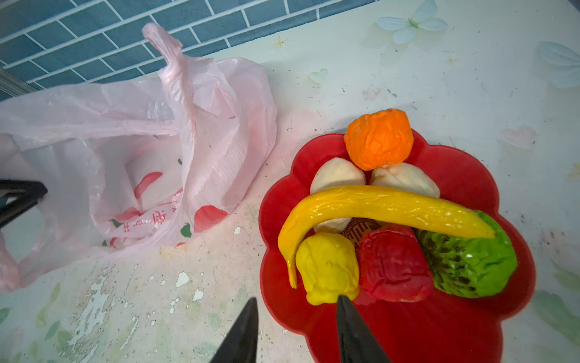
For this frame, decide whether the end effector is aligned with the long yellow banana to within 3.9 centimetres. No.
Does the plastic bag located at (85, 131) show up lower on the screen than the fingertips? No.
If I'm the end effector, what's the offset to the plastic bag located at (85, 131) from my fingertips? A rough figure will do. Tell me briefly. Roughly 25 centimetres left, 3 centimetres up and 19 centimetres forward.
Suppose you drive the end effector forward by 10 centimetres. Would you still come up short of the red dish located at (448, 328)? No.
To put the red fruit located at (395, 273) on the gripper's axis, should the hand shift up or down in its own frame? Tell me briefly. You'd move down.
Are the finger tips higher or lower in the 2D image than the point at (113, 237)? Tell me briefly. The finger tips are lower in the 2D image.
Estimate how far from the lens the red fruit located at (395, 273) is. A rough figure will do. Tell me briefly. 18 centimetres, roughly.
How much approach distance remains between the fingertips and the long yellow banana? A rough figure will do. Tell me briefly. 9 centimetres or so.
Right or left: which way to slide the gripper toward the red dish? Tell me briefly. I'm going with right.
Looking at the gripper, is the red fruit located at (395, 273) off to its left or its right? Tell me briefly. Right, as far as I can tell.
